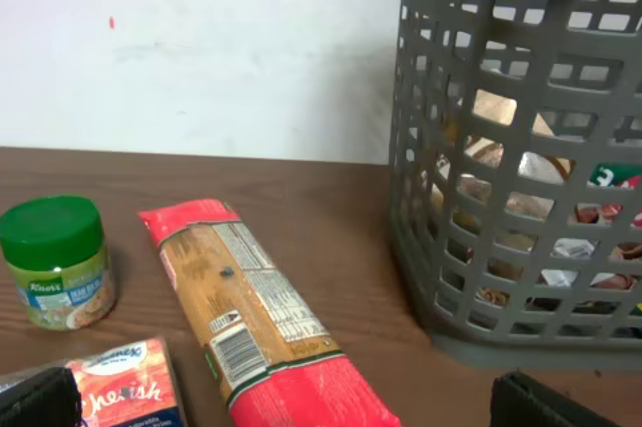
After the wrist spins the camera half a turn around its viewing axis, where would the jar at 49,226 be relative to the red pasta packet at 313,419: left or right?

Right.

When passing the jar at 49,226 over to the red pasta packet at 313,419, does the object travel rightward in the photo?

Yes.

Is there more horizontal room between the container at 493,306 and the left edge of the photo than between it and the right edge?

Yes.

